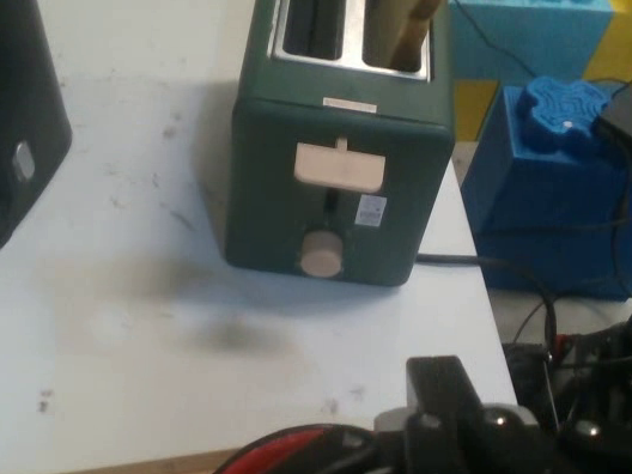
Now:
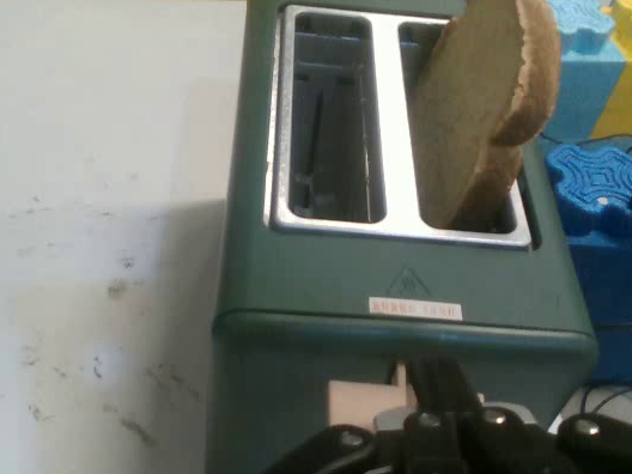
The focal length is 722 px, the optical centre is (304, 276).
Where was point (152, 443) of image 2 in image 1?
[191, 227]
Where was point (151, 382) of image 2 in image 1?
[191, 192]
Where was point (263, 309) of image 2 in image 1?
[263, 98]
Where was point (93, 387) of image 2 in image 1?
[153, 191]
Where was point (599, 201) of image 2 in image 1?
[564, 124]
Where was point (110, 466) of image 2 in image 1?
[163, 237]
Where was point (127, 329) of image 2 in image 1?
[176, 159]
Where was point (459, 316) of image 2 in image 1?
[374, 111]
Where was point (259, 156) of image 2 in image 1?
[268, 19]
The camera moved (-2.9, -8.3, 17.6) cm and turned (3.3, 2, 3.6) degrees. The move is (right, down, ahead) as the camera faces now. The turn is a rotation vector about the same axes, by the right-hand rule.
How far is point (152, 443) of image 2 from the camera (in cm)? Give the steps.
Match in image 1: (191, 227)
Lens distortion: small
Without the rotation = (191, 227) rotated by (-3.3, -2, -3.6) degrees = (164, 276)
Disparity in y = 276 − 443 = -167 px
Pixels from centre = 276 − 276 = 0 px
Depth = (focal length × move down − pixels from centre × move ahead) ÷ disparity = (722 × (-8.3) − 0 × 17.6) ÷ (-167) = (-5992.6 − 0) ÷ (-167) = -5992.6 ÷ (-167) = 35.9 cm
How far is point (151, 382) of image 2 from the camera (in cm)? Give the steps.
Match in image 1: (191, 192)
Lens distortion: small
Without the rotation = (191, 192) rotated by (-3.3, -2, -3.6) degrees = (162, 242)
Disparity in y = 242 − 382 = -140 px
Pixels from centre = 242 − 276 = -34 px
Depth = (focal length × move down − pixels from centre × move ahead) ÷ disparity = (722 × (-8.3) − (-34) × 17.6) ÷ (-140) = (-5992.6 − (-598.4)) ÷ (-140) = -5394.2 ÷ (-140) = 38.5 cm
